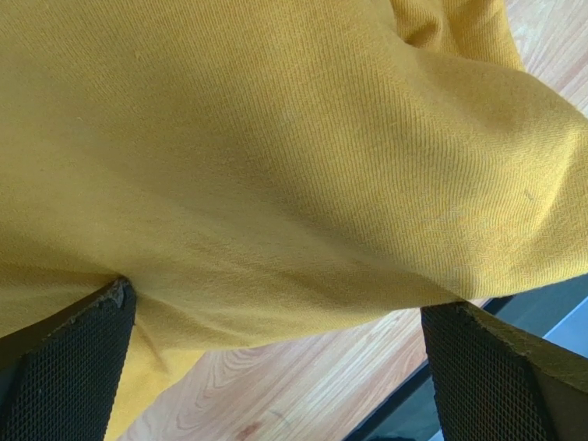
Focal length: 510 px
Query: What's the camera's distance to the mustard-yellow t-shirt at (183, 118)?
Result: Roughly 9.1 centimetres.
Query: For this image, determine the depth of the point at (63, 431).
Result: Roughly 9.9 centimetres.
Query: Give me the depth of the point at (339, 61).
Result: Roughly 8.8 centimetres.
